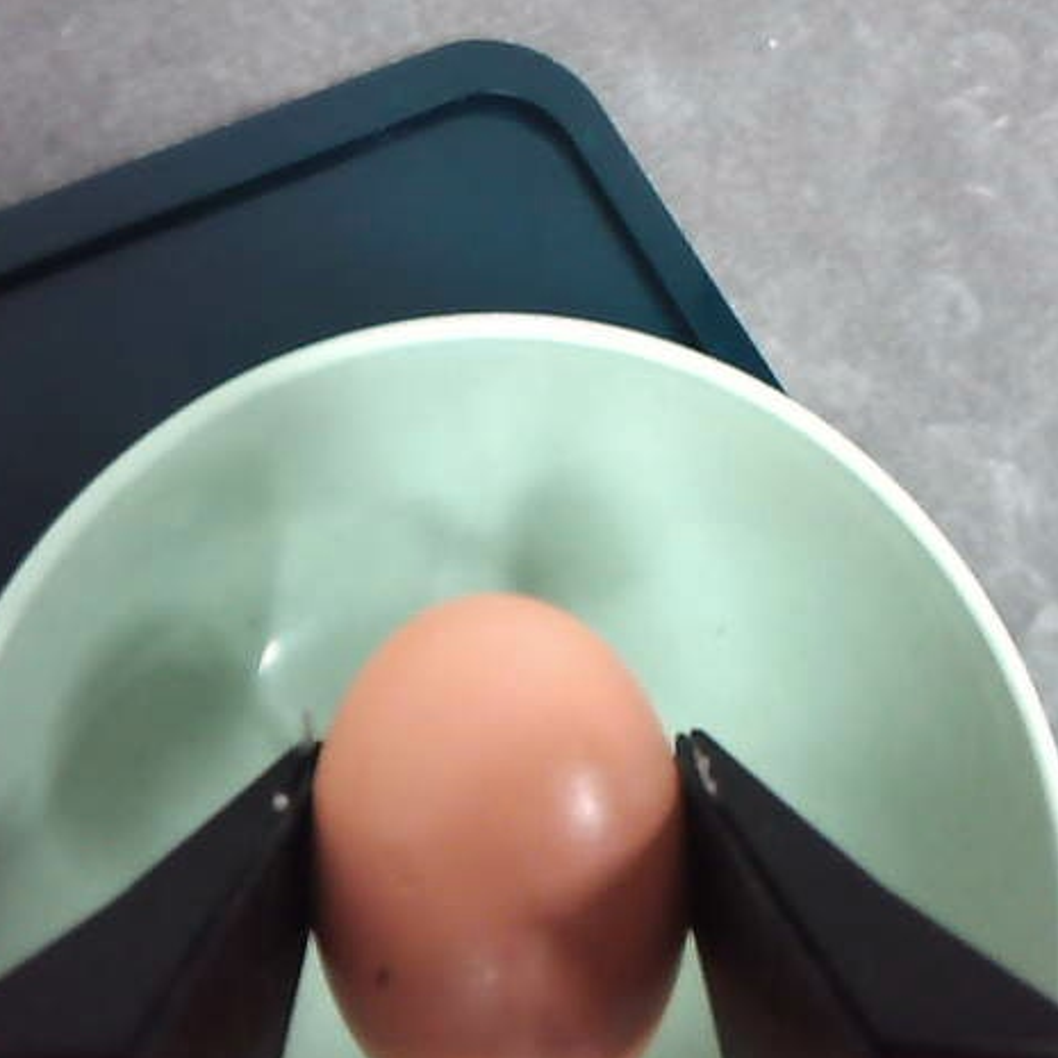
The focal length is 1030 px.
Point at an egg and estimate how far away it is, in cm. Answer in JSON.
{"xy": [503, 897], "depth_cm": 9.3}
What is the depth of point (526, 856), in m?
0.09
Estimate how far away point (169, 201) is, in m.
0.20
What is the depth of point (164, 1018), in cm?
7.4
